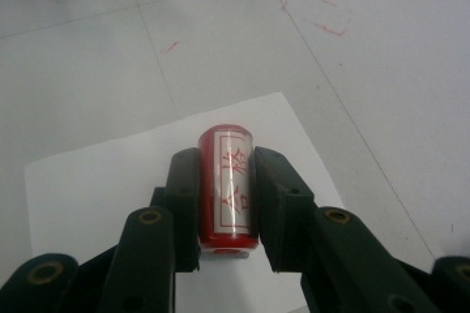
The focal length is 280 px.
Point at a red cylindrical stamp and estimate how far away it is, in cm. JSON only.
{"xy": [229, 232], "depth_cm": 8.4}
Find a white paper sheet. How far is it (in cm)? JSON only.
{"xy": [90, 184], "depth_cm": 14.1}
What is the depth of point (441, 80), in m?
0.169
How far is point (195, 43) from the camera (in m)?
0.175
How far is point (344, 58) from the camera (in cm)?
17.4
